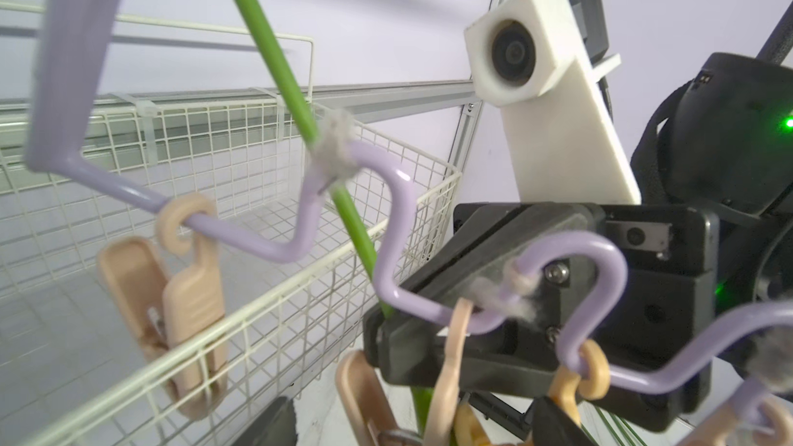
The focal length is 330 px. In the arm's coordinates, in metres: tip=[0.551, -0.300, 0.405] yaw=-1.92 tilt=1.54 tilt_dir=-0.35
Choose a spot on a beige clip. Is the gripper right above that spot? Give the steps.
Beige clip: at (403, 437)
Spot straight below the gripper: (417, 414)
Offset right in the picture: about -0.004 m
Offset up in the picture: about -0.006 m
Picture right, in the arm's axes = (cos(yaw), sin(yaw)) = (cos(-1.92), sin(-1.92)) = (-0.342, -0.940)
Picture up, in the arm's axes = (-sin(yaw), cos(yaw)) = (0.940, -0.342)
Move = offset right * picture right + offset up * picture up = -0.004 * (-0.342, -0.940) + (-0.006) * (0.940, -0.342) = (-0.004, 0.006) m
New position = tip + move = (0.551, -0.300) + (-0.004, 0.006) = (0.547, -0.294) m
Distance to move = sqrt((-0.004)^2 + 0.006^2) = 0.007 m
Lined up (within 0.02 m)? 0.007 < 0.02, so yes
